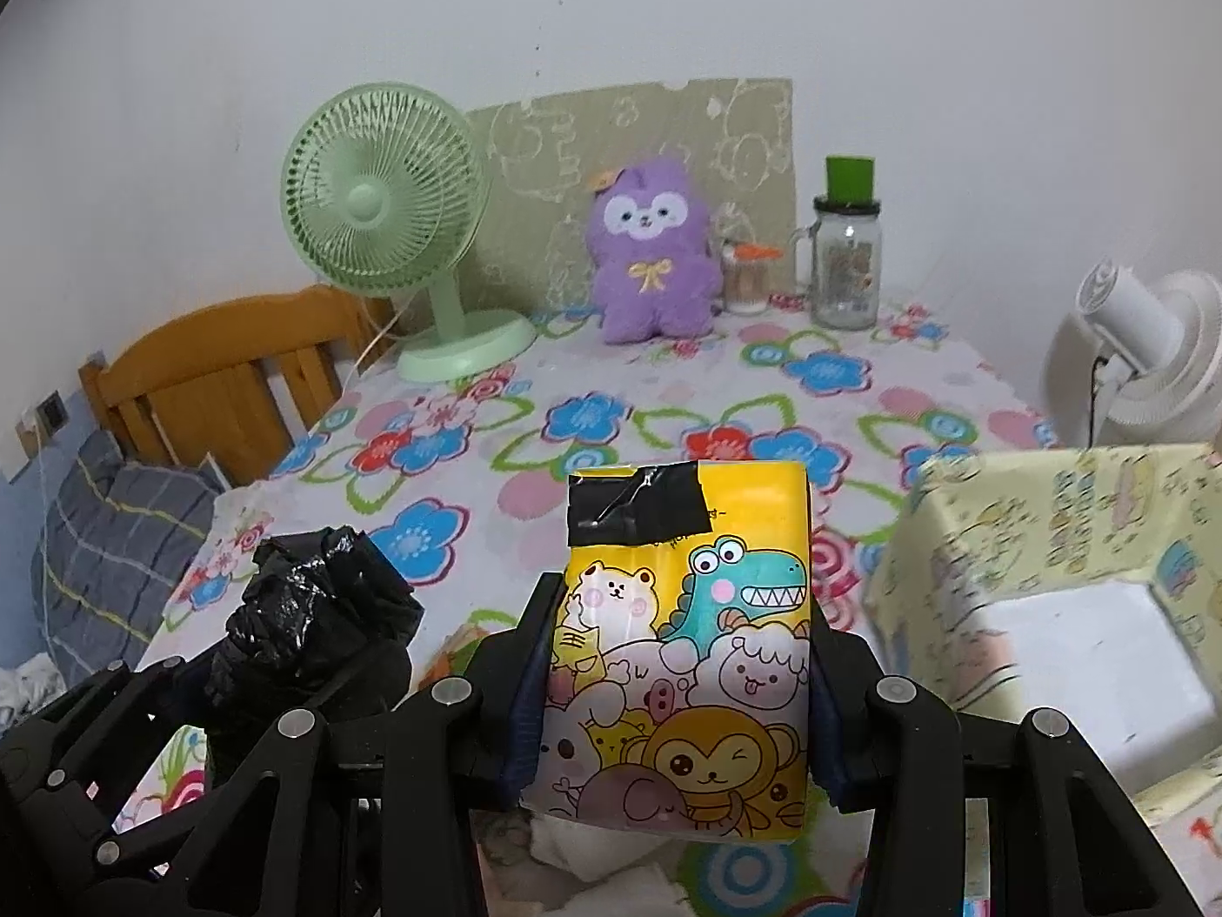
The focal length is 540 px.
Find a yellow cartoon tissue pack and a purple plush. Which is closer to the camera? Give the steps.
Yellow cartoon tissue pack: at (677, 686), depth ≈ 8.9 cm
Purple plush: at (654, 270), depth ≈ 54.1 cm
Depths: 8.9 < 54.1
Closer to the camera: yellow cartoon tissue pack
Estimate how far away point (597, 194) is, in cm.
57.6
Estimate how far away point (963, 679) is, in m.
0.136
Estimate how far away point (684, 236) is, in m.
0.550
